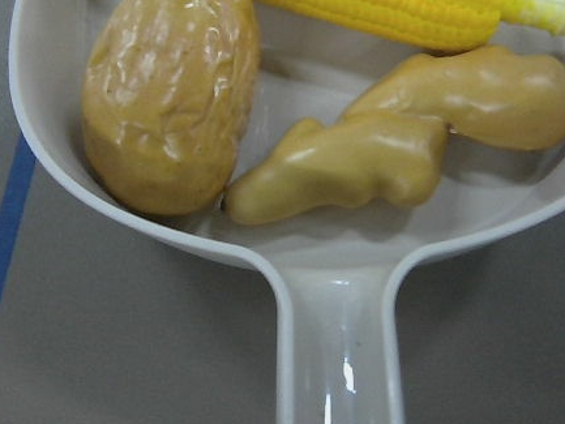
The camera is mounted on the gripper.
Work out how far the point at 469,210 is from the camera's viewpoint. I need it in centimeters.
22.3 centimeters
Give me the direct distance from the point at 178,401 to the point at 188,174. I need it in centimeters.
10.3 centimeters
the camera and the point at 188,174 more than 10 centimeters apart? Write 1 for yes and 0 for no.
1
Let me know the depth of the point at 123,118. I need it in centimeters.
19.1 centimeters
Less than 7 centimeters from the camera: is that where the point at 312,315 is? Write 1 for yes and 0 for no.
0
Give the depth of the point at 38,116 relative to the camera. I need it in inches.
7.8 inches
